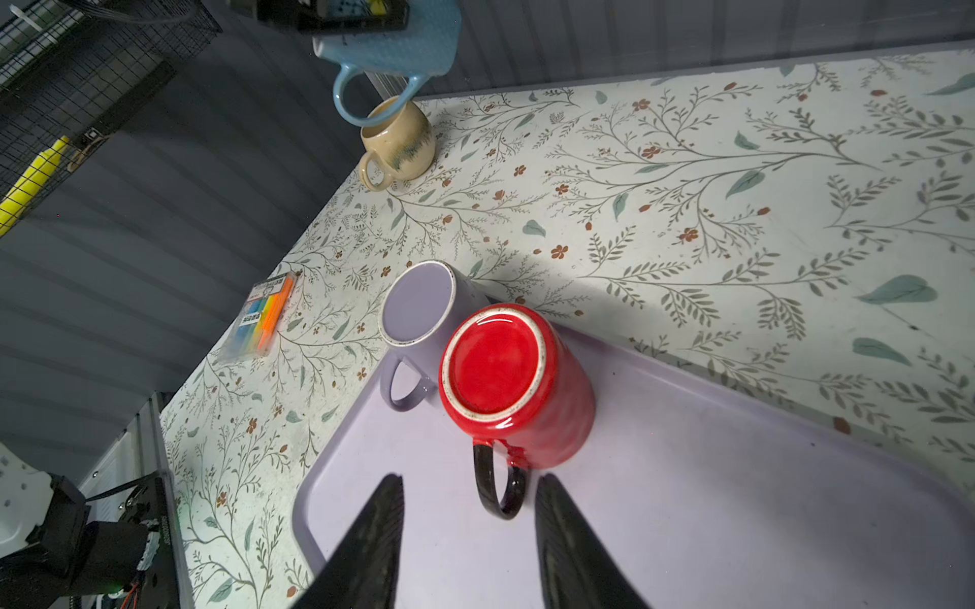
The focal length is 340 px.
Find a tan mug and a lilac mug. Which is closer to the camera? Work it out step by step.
Tan mug: at (397, 142), depth ≈ 47.5 cm
Lilac mug: at (431, 299), depth ≈ 26.1 cm
Comparison: 26.1 < 47.5
Closer to the camera: lilac mug
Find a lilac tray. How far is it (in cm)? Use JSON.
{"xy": [739, 508], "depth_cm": 18.7}
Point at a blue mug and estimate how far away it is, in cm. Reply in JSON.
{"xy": [414, 54], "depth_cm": 27.4}
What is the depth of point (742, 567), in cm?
17.6
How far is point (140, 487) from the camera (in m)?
0.47
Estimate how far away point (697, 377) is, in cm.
21.8
